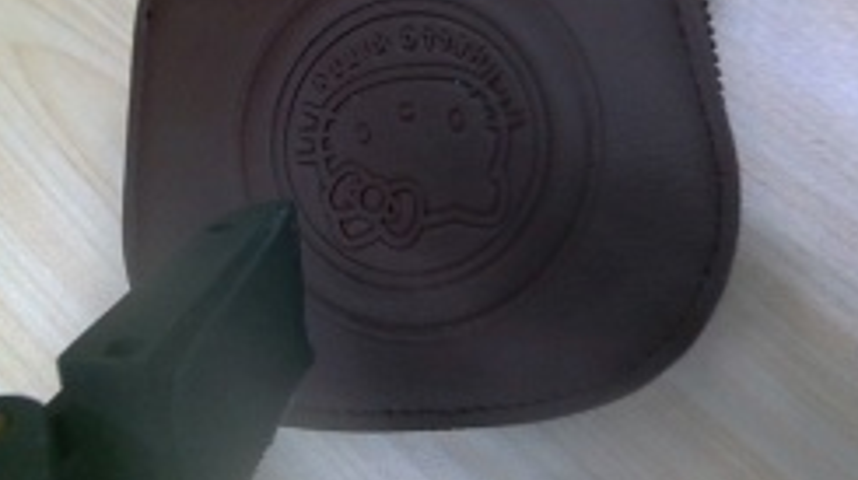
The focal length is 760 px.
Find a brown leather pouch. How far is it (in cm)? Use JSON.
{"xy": [443, 82], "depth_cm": 12.7}
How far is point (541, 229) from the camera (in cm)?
12.2
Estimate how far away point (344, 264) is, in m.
0.128
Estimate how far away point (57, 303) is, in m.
0.174
